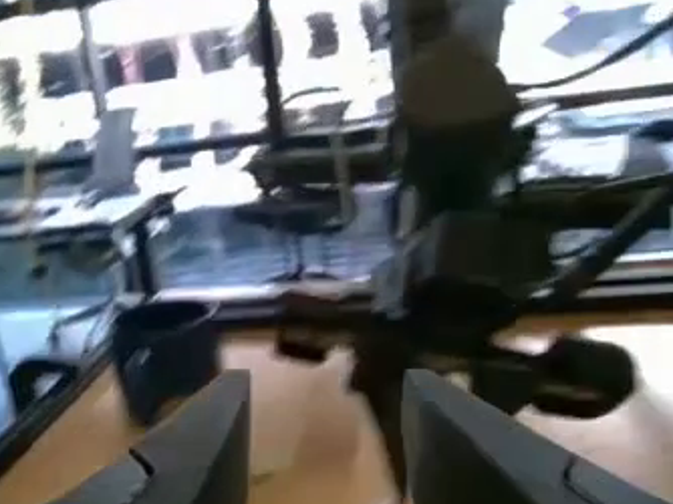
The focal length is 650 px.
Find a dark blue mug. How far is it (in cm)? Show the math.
Location: (164, 329)
Opposite edges: (116, 368), (217, 352)
Size in the image = sqrt((217 - 116)^2 + (368 - 352)^2) = 102 px
Real size: about 9.3 cm
Depth = focal length * real size / size in the image = 650 * 9.3 / 102 = 59.3 cm
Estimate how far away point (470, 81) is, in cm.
33.7
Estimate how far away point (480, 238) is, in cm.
30.2
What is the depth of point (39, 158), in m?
3.16
